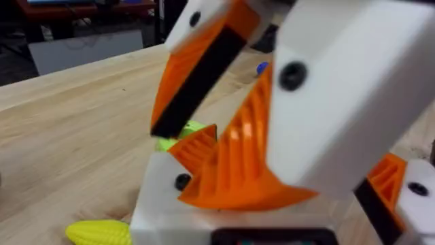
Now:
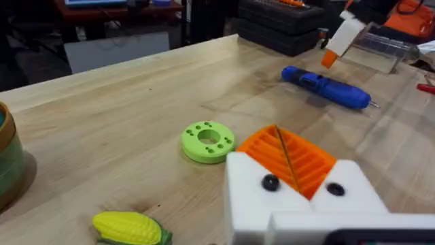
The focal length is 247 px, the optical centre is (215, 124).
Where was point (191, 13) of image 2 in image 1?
[164, 10]
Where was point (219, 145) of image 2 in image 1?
hidden
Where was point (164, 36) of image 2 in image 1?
[137, 34]
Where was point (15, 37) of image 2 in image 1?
out of view
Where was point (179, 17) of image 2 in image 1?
[152, 14]
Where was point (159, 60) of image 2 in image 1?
[132, 59]
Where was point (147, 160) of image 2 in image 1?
[123, 164]
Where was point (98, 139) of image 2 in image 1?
[69, 144]
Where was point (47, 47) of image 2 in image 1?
[10, 48]
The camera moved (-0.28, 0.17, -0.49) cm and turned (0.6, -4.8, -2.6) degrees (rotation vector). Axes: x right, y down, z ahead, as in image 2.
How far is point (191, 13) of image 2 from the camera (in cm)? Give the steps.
Match in image 1: (164, 10)
Lens distortion: small
With the camera's turn undone = (164, 10) rotated by (-0.6, 4.8, 2.6) degrees = (190, 13)
Disparity in x = 190 - 191 = -1 px, too small to triangulate
Estimated depth ≈ 225.6 cm
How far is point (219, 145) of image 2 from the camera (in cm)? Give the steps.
Match in image 1: hidden, so can't triangulate
Estimated depth ≈ 39.9 cm
